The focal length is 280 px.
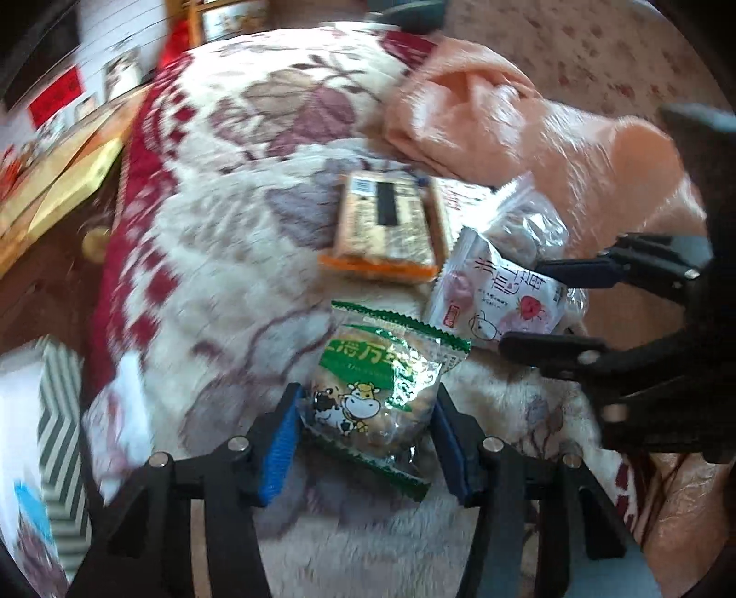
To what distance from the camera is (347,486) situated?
104mm

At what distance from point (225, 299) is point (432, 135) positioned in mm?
249

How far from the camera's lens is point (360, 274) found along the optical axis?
0.157 metres

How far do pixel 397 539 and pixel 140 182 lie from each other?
0.393m

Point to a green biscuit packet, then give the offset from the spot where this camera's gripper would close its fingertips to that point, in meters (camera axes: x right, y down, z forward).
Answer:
(372,395), offset (0.003, -0.006, -0.030)

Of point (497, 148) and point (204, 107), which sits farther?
point (204, 107)

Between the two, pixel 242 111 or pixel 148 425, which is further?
pixel 242 111

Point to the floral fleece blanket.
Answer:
(221,257)

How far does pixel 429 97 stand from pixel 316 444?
0.343 metres

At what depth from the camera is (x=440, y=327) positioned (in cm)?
14.9

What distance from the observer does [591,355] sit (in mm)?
82

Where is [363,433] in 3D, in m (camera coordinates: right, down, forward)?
(0.000, 0.042, 0.096)

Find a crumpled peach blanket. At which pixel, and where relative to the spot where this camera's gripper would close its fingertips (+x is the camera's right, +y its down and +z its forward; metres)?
(528, 134), offset (0.146, -0.196, 0.049)

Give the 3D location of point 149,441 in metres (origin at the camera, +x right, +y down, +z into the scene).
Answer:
(-0.109, 0.064, 0.102)

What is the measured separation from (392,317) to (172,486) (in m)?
0.105

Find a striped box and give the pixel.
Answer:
(55, 414)

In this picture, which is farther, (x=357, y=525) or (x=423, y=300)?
(x=423, y=300)

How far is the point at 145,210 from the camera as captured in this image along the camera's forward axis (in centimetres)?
20.1

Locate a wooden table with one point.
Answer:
(60, 180)

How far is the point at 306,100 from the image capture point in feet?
0.824

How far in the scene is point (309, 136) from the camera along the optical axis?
0.276 m

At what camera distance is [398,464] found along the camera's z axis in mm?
98

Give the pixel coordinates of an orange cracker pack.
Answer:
[386,229]
